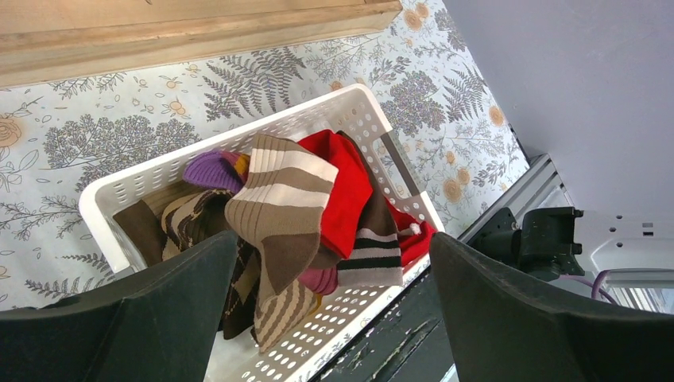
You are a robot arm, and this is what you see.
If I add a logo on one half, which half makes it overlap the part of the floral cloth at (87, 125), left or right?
left
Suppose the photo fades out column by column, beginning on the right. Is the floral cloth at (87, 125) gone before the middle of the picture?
no
